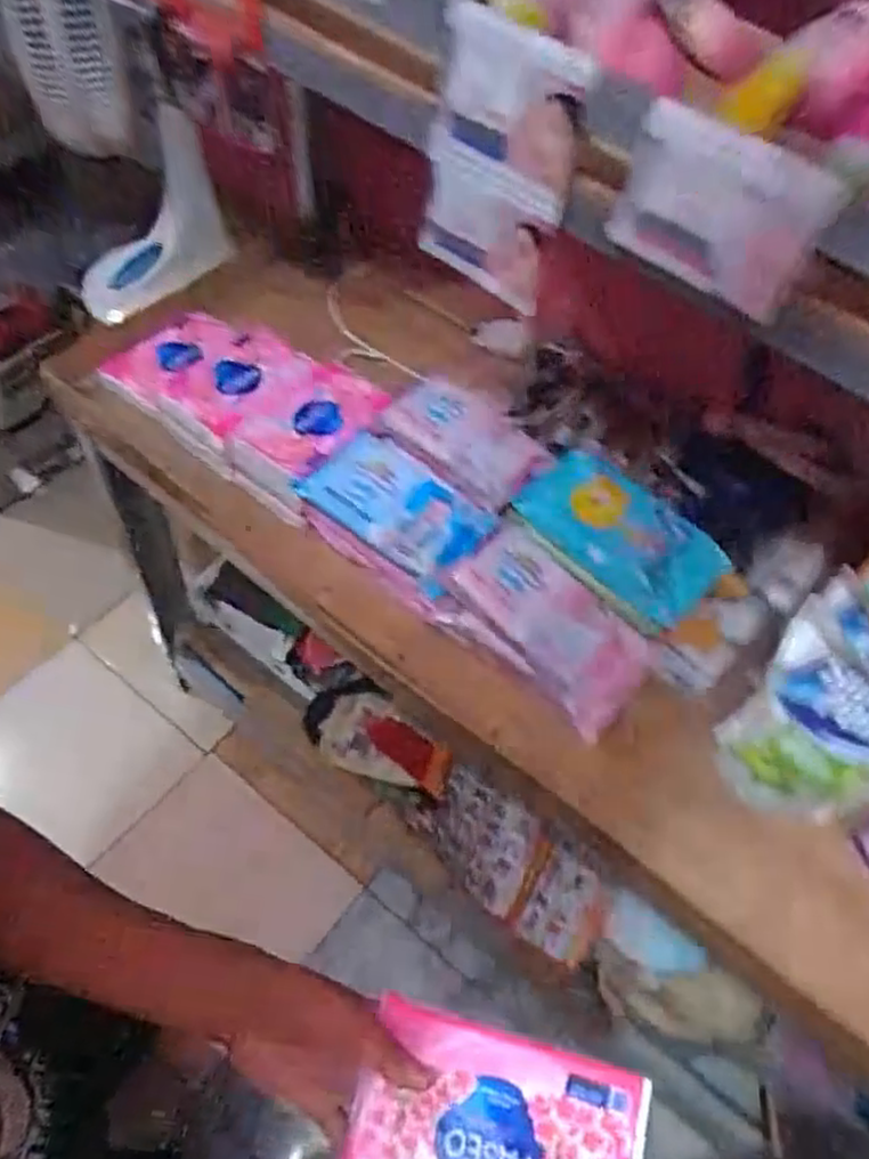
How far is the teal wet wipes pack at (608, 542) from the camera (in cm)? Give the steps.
Opposite edges: (542, 469), (699, 605)
Real size ≈ 19.9 cm
Size in pixels = √((699 − 542)² + (605 − 469)²) = 208 px
Focal length ≈ 790 px
Distance = focal length × real size / size in pixels = 790 × 19.9 / 208 = 75.6 cm
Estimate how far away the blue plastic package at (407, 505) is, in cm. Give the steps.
Opposite edges: (327, 458), (462, 558)
Real size ≈ 16.7 cm
Size in pixels = √((462 − 327)² + (558 − 458)²) = 168 px
Distance = focal length × real size / size in pixels = 790 × 16.7 / 168 = 78.5 cm
